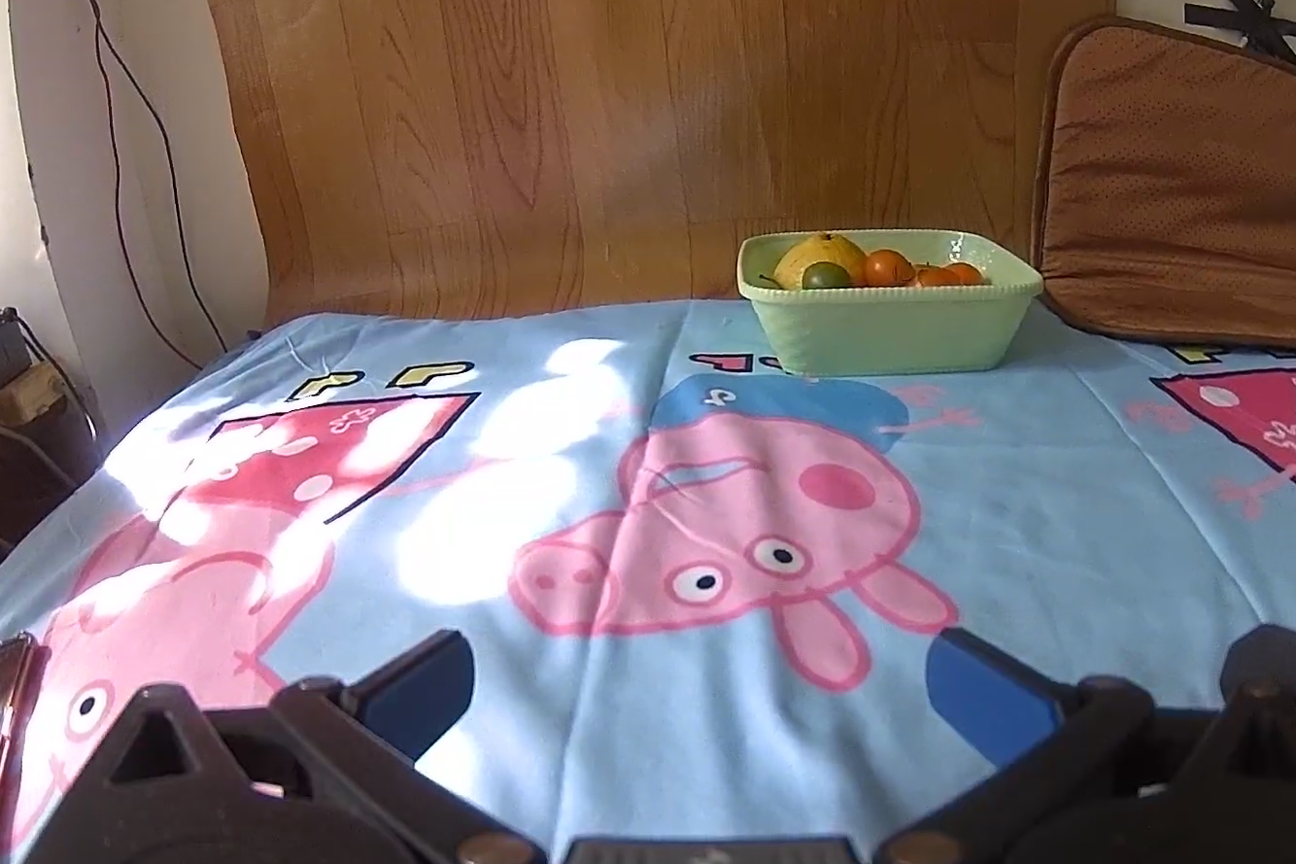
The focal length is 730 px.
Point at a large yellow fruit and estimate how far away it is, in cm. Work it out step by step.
Location: (813, 249)
Edge pixels: (778, 263), (866, 257)
Apparent span = √((866 - 778)² + (263 - 257)²) = 88 px
Real span ≈ 5.5 cm
Depth = focal length · real span / apparent span = 730 · 5.5 / 88 = 45.6 cm
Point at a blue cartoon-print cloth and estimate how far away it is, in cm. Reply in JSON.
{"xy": [699, 565], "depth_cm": 26.6}
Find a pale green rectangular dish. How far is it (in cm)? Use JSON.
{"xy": [856, 328], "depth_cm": 37.4}
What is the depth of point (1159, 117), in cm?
44.9
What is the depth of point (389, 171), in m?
0.546
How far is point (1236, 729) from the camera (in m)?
0.069
